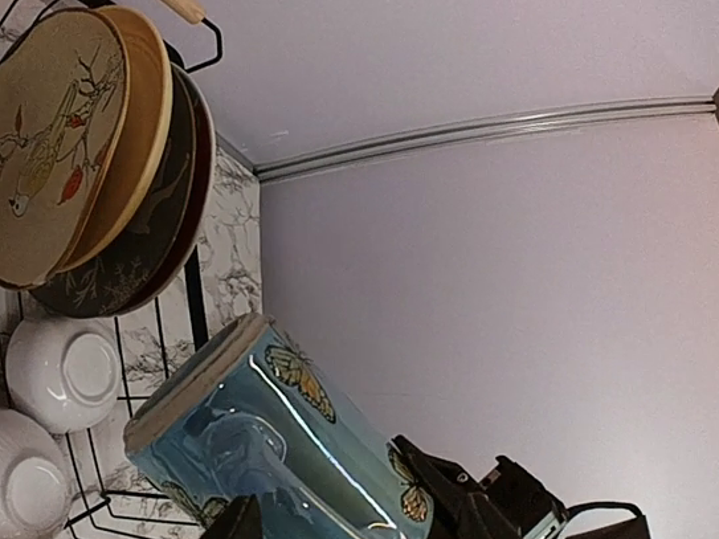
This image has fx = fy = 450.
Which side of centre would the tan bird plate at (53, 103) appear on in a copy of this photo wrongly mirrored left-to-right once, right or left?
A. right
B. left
A.
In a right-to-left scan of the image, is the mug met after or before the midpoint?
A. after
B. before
A.
